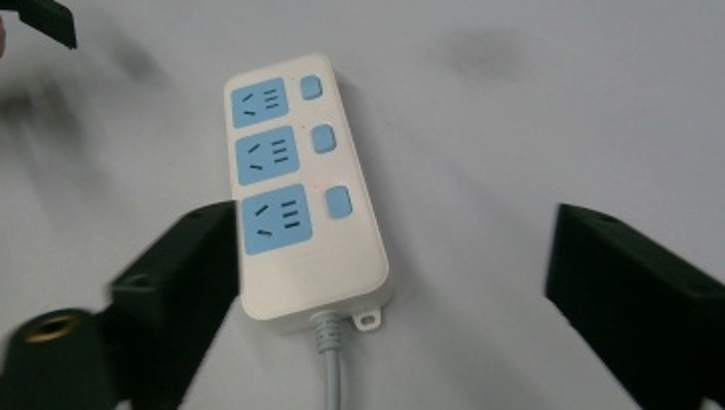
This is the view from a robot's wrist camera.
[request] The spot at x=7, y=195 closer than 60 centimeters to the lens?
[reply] yes
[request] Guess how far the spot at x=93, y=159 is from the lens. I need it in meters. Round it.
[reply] It's about 0.30 meters away.
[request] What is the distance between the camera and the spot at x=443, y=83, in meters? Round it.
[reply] Estimated at 0.29 meters.
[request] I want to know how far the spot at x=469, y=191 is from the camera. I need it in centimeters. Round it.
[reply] Around 24 centimeters.
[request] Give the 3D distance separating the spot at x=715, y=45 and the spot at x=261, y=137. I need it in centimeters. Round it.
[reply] They're about 28 centimeters apart.
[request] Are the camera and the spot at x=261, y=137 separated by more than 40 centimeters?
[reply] no
